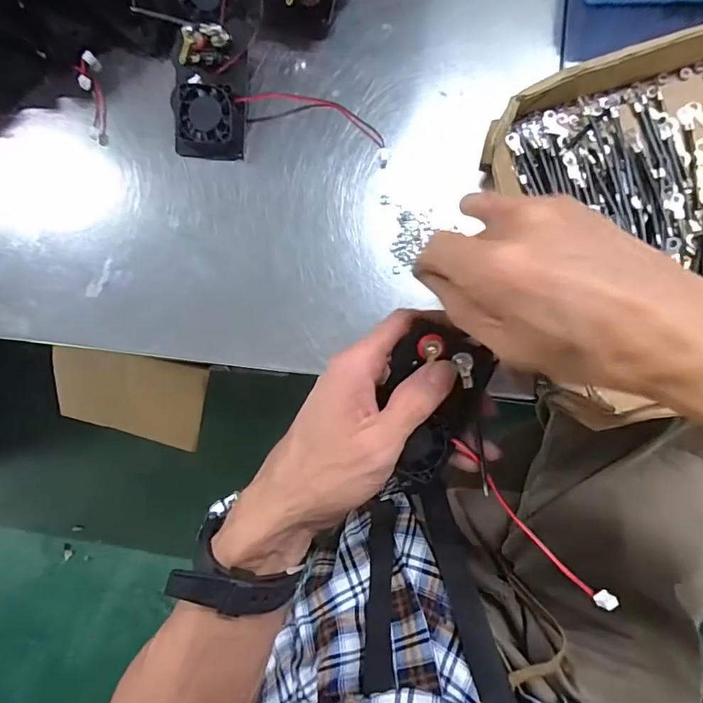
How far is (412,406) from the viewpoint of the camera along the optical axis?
22.8cm

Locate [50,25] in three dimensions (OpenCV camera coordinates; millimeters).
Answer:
(-224, -242, 332)

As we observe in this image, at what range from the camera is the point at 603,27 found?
0.33 meters

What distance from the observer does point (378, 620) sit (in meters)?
0.37

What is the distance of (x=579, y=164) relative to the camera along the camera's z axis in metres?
0.30

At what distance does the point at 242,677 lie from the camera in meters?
0.28

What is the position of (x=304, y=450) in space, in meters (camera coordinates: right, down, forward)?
(-0.024, 0.051, 0.229)

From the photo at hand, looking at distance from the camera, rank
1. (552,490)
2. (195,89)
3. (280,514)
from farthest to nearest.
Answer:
(552,490) > (195,89) > (280,514)

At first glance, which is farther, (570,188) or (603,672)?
(603,672)

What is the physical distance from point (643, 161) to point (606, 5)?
5.03 inches

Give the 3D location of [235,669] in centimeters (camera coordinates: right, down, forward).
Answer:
(-7.2, 19.7, 27.7)

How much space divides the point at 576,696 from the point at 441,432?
25.7 centimetres

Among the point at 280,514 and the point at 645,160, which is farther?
the point at 645,160

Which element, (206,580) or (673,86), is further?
(673,86)

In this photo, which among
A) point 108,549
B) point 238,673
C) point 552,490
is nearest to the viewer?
point 238,673

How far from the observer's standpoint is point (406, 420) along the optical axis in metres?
0.22

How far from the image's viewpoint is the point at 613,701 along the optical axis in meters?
0.33

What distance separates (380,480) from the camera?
0.22 meters

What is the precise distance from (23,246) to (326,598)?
1.279 feet

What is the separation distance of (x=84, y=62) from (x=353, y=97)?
214mm

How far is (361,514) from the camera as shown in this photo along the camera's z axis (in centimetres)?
48.2

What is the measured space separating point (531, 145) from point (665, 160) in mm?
87

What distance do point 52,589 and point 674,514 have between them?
54.57 inches
